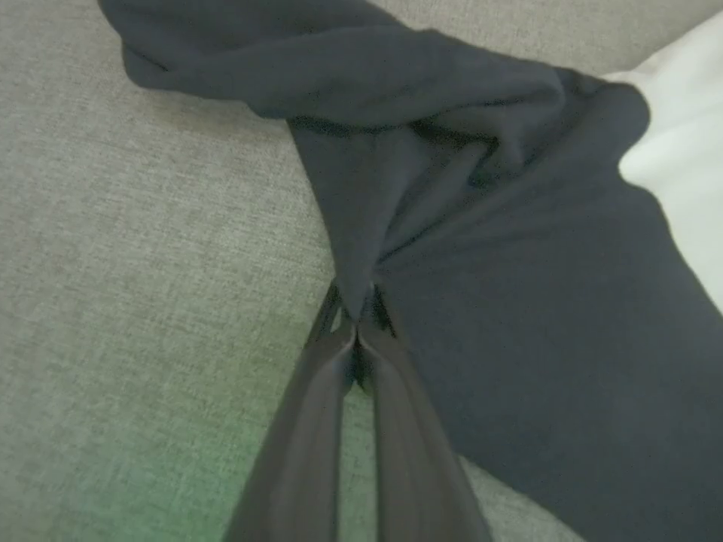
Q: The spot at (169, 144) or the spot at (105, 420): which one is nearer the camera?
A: spot at (105, 420)
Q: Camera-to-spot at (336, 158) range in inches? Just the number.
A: 4.8
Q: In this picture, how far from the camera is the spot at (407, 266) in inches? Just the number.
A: 4.4
